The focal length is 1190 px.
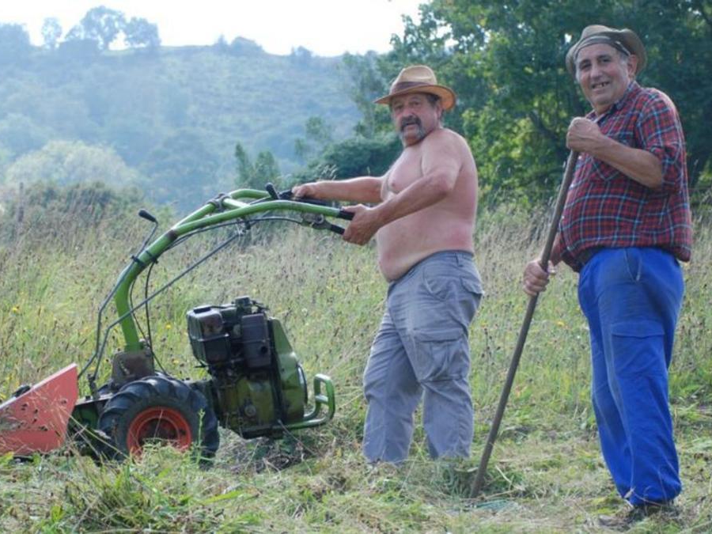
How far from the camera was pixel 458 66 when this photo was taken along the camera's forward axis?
26.2m

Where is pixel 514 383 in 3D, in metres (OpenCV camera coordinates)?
(1.01, 0.74, 7.56)

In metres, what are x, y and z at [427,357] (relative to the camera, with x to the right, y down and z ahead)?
(0.32, 0.40, 5.22)

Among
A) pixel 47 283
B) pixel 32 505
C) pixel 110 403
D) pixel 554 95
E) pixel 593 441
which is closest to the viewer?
pixel 32 505

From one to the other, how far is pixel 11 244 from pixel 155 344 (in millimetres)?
2208

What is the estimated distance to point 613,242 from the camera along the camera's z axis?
14.1ft

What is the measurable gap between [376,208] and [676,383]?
305 cm

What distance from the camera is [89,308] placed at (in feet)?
25.8

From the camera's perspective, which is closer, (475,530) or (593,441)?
(475,530)

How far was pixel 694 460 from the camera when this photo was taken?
222 inches

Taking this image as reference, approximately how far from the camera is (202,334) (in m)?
5.43

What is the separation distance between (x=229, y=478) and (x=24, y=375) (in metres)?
2.26

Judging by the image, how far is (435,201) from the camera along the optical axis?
514cm

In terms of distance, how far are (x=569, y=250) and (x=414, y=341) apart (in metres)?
0.98

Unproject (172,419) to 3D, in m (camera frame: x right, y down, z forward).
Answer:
(-0.81, 0.68, 5.29)

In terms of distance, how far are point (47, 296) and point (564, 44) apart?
50.5ft

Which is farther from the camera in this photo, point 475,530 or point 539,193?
point 539,193

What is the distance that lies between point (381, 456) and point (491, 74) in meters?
18.0

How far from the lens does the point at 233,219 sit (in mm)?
5542

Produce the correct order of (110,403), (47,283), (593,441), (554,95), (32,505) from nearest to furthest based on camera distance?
(32,505) < (110,403) < (593,441) < (47,283) < (554,95)

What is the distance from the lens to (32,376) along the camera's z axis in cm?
643

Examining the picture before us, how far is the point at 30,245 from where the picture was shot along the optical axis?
9.13 m

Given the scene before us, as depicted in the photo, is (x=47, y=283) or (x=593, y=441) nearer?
(x=593, y=441)
